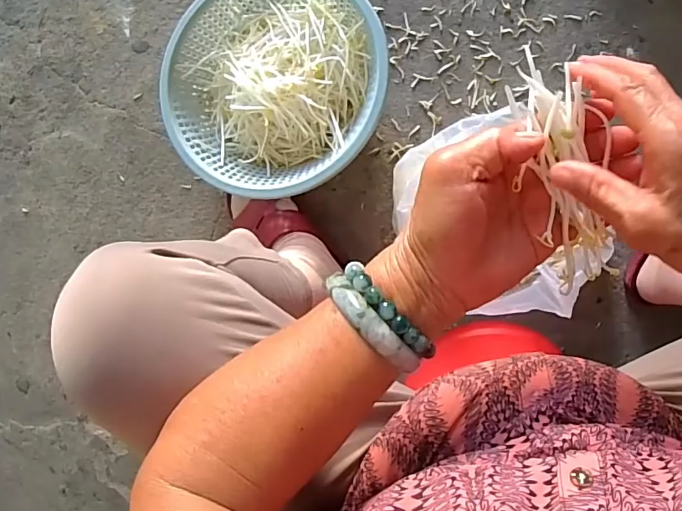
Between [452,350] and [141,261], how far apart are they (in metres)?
0.446

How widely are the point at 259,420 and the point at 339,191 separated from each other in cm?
47.5

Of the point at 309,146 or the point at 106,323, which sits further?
the point at 309,146

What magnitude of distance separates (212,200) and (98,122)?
0.263 meters

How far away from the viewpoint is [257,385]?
266mm

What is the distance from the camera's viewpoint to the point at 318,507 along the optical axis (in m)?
0.352

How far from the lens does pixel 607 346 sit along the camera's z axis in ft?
2.203

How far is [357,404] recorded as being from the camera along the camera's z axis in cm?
27.7

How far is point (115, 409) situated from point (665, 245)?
0.320m

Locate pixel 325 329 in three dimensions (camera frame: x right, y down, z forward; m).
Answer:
(-0.009, 0.039, 0.271)

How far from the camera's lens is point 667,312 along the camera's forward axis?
636mm

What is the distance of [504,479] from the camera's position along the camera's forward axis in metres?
0.237

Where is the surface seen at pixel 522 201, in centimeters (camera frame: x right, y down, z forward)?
(10.3, -3.0, 27.9)

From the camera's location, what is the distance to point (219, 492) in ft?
0.819

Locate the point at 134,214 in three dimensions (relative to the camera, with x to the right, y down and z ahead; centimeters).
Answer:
(-33.9, -6.0, 78.8)

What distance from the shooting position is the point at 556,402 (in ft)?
1.057

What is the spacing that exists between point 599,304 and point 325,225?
0.401 meters

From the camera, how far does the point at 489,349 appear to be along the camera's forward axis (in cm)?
64.1

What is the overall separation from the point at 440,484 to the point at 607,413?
0.163 metres
